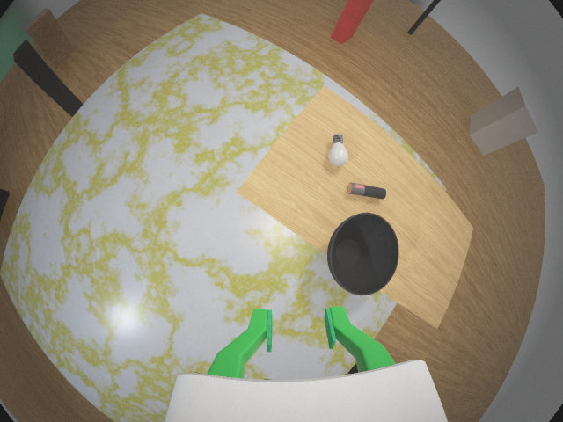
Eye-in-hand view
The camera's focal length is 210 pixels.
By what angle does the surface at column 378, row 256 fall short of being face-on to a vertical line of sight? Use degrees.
57

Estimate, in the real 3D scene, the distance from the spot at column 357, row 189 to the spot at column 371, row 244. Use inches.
3.4

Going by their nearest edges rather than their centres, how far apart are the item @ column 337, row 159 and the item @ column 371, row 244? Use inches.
3.3

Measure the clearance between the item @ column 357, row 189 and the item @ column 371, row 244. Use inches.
1.9

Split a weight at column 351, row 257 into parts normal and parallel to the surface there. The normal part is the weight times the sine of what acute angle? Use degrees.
90

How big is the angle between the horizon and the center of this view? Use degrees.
77

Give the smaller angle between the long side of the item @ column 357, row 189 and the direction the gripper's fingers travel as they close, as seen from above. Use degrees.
6

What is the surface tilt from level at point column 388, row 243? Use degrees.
72

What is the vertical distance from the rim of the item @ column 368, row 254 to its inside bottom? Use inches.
2.2

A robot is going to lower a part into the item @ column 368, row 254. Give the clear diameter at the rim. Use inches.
4.1

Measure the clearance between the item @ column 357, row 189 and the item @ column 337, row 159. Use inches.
1.1

